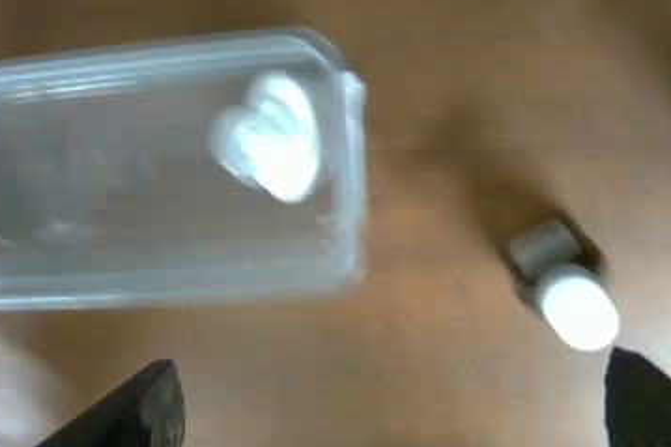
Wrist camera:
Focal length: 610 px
> Suppose the image is cut down the middle and the two halves trade places. Would the white cap at <576, 305> then sit in the left-hand half?
yes
> Seen from the wrist camera, if the gripper carried a box over to the white cap at <576, 305>, which way would the gripper move, right or left?
right
